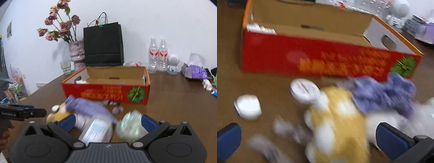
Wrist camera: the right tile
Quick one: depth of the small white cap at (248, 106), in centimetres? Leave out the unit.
24.2
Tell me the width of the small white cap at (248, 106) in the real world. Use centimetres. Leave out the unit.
3.0
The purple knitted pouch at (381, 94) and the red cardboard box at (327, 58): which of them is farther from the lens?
red cardboard box
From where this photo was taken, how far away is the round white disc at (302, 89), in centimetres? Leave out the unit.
30.1
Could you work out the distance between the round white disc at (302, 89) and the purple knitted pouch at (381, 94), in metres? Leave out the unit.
0.129
